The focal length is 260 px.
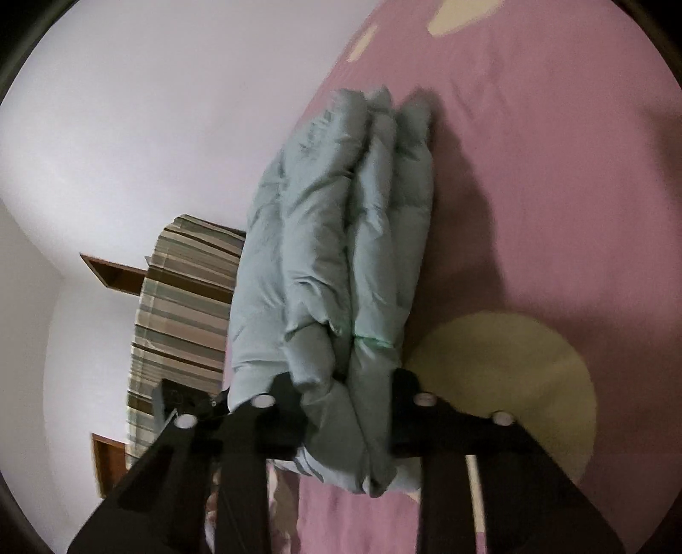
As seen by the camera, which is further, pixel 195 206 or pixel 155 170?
pixel 195 206

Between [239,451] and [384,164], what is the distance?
5.26 inches

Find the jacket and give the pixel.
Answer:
[332, 238]

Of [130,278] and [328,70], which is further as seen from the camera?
[130,278]

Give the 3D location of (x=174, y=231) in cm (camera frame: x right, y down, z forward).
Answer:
(-80.3, -25.1, 105.5)

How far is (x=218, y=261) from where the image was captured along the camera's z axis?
1135 mm

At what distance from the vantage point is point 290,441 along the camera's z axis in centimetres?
6.7

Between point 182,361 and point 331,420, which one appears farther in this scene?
point 182,361

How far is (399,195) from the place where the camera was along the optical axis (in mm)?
134

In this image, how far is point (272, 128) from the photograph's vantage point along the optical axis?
65.6 centimetres

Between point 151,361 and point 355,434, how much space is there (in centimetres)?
110.7

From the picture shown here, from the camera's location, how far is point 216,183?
34.56 inches

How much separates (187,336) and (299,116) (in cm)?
92.8

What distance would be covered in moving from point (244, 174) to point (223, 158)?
10.3cm

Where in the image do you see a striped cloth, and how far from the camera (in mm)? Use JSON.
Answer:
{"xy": [183, 315], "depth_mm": 969}

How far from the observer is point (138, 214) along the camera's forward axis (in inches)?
40.11

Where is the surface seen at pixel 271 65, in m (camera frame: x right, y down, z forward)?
(-0.169, -0.526, 0.451)

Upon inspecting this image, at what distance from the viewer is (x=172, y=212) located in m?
1.035

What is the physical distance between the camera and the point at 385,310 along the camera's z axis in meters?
0.101
